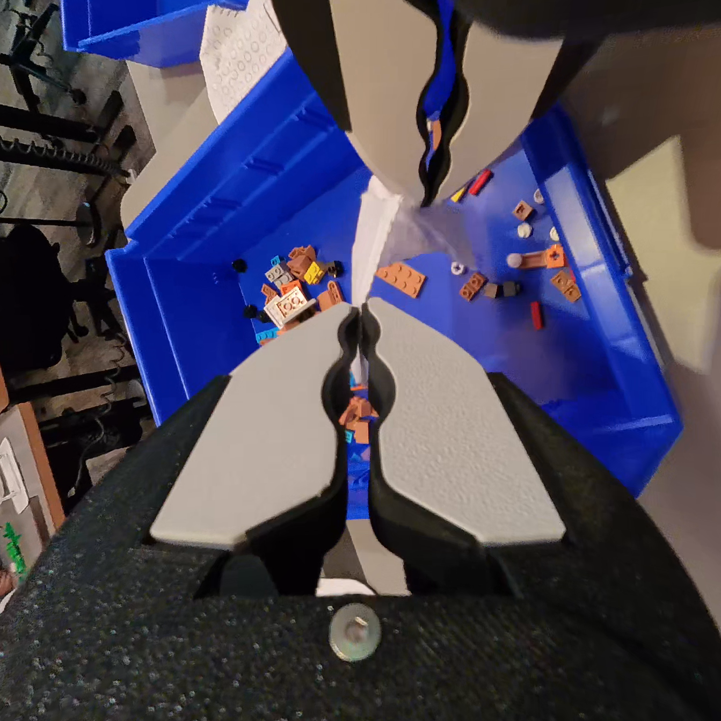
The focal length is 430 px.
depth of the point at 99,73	198.9 centimetres
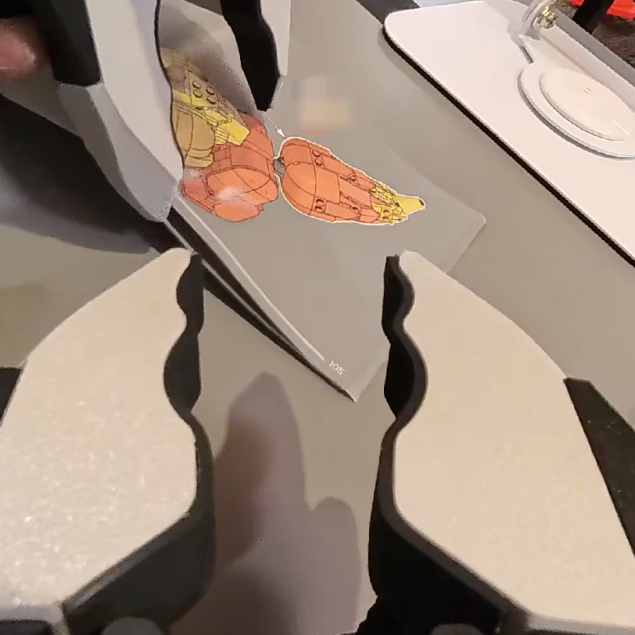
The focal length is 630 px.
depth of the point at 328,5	36.5 centimetres
